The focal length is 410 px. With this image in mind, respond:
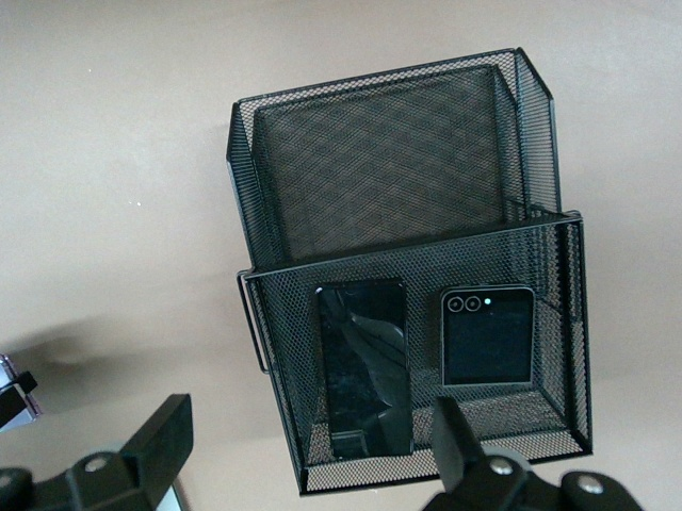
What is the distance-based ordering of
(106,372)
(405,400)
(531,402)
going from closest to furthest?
(405,400) → (531,402) → (106,372)

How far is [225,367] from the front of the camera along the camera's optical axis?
1.602ft

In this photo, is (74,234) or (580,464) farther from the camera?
(580,464)

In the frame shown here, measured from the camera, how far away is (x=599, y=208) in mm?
434

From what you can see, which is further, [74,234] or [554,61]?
[74,234]

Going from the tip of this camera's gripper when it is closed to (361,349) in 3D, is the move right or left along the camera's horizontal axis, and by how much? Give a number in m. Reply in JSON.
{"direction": "right", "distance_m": 0.025}

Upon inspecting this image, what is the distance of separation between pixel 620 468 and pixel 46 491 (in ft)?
2.037

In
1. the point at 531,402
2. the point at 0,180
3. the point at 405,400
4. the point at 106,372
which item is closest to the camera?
the point at 405,400

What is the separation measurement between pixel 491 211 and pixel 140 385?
0.458m

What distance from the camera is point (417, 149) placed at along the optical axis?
16.70 inches

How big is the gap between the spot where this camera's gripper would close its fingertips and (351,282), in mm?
159

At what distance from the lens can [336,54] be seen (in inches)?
15.95

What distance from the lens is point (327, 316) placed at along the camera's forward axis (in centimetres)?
32.2

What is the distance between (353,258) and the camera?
30.0 cm

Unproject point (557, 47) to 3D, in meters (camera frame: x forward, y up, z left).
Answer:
(0.399, 0.205, -0.209)

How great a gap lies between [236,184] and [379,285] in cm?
13.3

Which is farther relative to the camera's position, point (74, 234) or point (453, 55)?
point (74, 234)

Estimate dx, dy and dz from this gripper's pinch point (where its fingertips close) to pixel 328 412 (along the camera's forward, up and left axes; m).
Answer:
(0.180, -0.070, 0.002)

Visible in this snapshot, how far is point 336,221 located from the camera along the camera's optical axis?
17.52 inches

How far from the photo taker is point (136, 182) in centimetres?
43.9

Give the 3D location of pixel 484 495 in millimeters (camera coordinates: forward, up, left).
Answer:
(94, -55, -32)

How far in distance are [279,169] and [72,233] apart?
244 millimetres

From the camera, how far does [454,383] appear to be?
333 mm

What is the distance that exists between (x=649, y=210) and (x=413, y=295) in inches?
11.96

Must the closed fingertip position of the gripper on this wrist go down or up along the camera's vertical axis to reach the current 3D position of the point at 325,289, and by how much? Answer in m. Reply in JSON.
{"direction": "up", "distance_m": 0.035}

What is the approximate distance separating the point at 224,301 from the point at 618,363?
1.517 ft

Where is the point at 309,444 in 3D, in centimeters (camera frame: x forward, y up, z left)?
(38.6, -17.6, 3.2)
